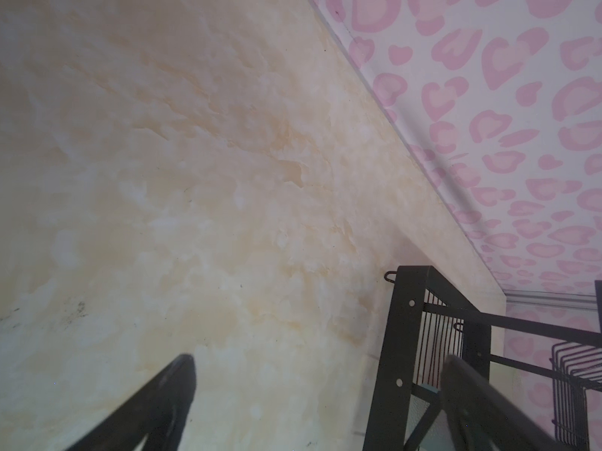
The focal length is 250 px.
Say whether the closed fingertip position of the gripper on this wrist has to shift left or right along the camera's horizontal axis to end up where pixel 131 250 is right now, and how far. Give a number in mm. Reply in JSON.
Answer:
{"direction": "left", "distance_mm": 139}

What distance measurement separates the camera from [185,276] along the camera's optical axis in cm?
23.1

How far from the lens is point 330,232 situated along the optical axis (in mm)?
341

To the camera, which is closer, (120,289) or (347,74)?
(120,289)

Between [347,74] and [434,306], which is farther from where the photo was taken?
[347,74]

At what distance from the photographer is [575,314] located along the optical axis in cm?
68.7

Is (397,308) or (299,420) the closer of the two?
(299,420)

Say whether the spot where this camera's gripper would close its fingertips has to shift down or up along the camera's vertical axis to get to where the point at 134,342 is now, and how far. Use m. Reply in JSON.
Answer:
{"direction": "down", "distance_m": 0.035}

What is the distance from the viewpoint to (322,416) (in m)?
0.305

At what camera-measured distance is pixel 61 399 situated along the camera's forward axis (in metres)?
0.179

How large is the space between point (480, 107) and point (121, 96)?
498 millimetres

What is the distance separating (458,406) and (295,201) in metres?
0.253

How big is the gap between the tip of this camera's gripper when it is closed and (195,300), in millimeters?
172

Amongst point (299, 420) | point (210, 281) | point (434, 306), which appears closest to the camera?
point (210, 281)

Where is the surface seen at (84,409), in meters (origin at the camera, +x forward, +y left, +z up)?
(0.185, 0.151, -0.121)

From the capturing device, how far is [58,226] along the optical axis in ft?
0.613

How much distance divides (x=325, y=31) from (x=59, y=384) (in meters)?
0.465

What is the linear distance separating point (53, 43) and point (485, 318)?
0.455 meters

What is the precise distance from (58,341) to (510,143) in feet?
2.091

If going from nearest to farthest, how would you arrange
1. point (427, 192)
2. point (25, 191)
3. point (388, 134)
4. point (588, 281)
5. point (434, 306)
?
point (25, 191), point (434, 306), point (388, 134), point (427, 192), point (588, 281)

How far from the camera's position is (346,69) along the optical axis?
0.397 meters

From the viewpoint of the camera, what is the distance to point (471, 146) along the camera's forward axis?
47.0 cm

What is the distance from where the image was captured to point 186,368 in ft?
0.298

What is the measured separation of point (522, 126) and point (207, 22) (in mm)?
492

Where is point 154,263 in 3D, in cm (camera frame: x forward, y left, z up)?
(21.9, 12.2, -3.0)

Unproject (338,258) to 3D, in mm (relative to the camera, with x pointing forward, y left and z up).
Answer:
(347, -53, -43)

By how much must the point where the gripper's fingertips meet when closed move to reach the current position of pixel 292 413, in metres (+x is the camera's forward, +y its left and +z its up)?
(0.188, 0.014, -0.144)
